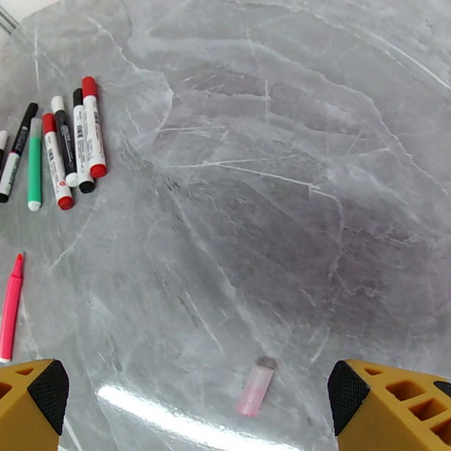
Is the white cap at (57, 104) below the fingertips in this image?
No
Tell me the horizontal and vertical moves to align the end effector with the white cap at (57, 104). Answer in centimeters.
17.5 cm left / 6.5 cm up
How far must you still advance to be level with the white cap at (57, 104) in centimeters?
31.4 cm
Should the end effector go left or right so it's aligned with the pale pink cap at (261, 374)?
Right
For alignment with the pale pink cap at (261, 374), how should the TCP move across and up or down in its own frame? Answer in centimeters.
4.1 cm right / 9.1 cm down
